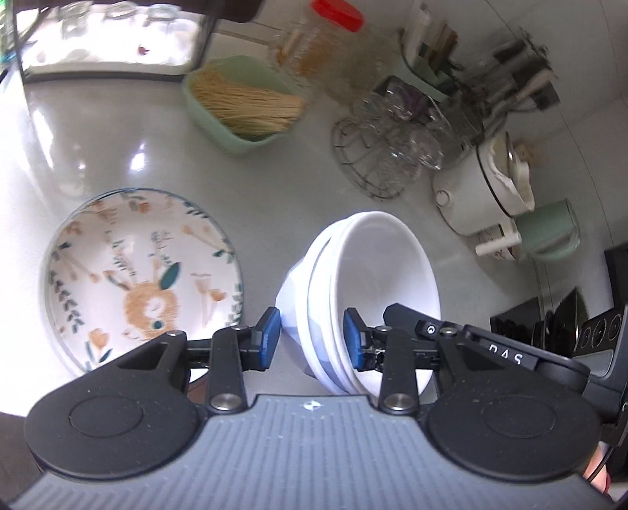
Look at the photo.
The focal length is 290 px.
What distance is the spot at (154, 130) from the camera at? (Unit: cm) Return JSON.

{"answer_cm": 31.2}

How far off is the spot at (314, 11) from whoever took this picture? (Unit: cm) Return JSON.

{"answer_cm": 34.8}

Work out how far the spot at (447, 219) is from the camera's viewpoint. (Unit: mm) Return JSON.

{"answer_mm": 574}

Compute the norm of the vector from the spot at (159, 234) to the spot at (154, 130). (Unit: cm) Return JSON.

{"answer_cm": 15.4}

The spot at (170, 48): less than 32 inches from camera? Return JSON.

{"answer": true}

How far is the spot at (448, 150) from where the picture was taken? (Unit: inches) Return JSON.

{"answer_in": 21.3}

